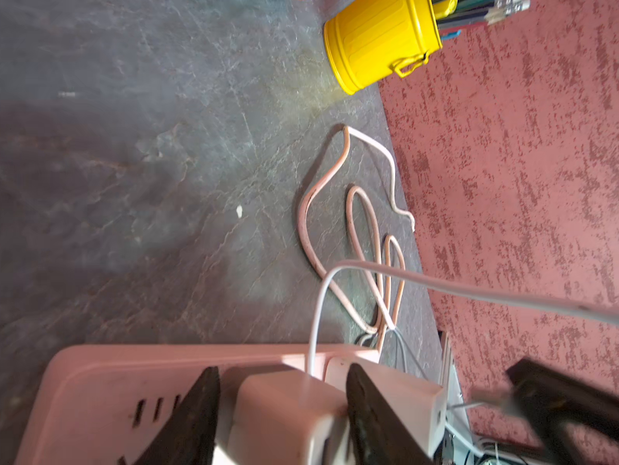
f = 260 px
(1) I'd like to know the vertical offset, gripper frame, from my fingers' line to the yellow bucket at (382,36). (in centimeters) Number only. Positive means down.
Solution: -13.9
(2) Do we move right or left to line up with the yellow bucket?
Solution: right
(3) How far is the yellow bucket beyond where the jaws currently end, along the gripper axis? (in centimeters) Number only.
Solution: 29.5
